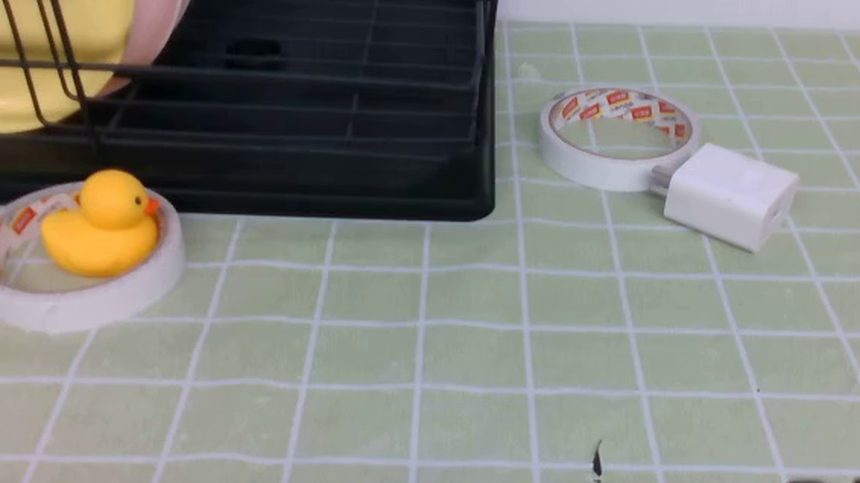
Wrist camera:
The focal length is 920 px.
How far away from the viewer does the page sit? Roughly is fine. Not visible.
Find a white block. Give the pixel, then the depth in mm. [731, 196], 480 millimetres
